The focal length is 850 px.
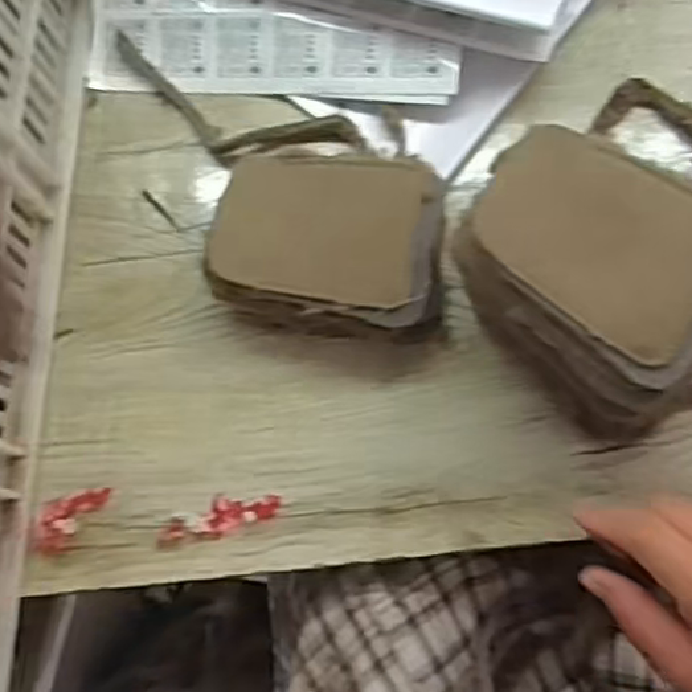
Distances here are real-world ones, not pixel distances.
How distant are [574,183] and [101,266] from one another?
0.302m

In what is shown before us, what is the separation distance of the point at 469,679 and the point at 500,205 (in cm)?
26.4

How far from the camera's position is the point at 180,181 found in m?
0.555

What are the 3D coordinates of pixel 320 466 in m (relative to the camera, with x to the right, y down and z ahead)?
(-0.013, 0.066, 0.492)

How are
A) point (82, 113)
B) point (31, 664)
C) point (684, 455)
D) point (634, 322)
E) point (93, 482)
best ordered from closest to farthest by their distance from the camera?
point (634, 322) → point (684, 455) → point (93, 482) → point (82, 113) → point (31, 664)

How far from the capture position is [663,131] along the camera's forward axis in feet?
1.723

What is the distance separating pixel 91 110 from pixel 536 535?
0.396m

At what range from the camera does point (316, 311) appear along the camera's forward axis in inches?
18.75

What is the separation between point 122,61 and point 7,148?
12.5cm

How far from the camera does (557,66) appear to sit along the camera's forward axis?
0.542m

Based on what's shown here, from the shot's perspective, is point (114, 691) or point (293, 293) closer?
point (293, 293)

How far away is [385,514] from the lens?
1.568ft

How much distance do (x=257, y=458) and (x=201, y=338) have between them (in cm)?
8.1

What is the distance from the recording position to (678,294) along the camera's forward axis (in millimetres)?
381

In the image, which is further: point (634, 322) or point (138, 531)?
point (138, 531)

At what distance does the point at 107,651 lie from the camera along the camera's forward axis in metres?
0.958

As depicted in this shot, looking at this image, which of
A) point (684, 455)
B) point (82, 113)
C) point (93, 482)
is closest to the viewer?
point (684, 455)

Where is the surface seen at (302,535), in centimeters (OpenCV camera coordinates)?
(-2.2, 10.2, 48.4)

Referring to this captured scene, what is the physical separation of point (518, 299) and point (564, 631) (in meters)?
0.210

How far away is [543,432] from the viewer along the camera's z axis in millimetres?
477

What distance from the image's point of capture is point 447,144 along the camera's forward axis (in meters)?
0.527

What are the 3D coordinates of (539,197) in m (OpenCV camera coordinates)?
(0.094, -0.072, 0.400)

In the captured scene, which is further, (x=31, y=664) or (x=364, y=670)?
(x=31, y=664)
